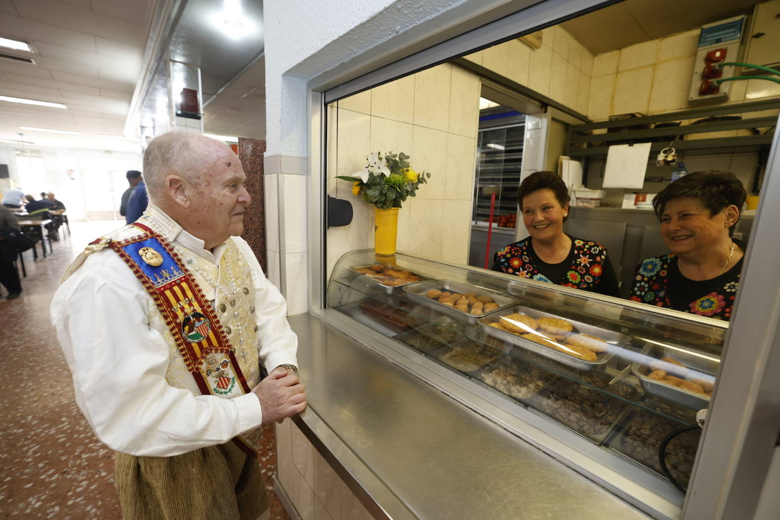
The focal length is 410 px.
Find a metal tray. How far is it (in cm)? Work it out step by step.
Position in the image: (552, 352)
Opposite edges: (477, 321), (617, 349)
Apparent size = sqrt((617 - 477)^2 + (349 - 321)^2) = 143 px
Physical size ≈ 40.6 cm
Depth = focal length * physical size / apparent size = 410 * 40.6 / 143 = 116.4 cm
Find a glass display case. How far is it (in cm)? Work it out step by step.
Position in the image: (548, 352)
Opposite edges: (333, 271), (704, 409)
Apparent size = sqrt((704 - 333)^2 + (409 - 271)^2) = 396 px
Physical size ≈ 115.3 cm
Depth = focal length * physical size / apparent size = 410 * 115.3 / 396 = 119.4 cm
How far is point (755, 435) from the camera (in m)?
0.713
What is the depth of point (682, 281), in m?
1.665
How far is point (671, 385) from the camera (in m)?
0.949
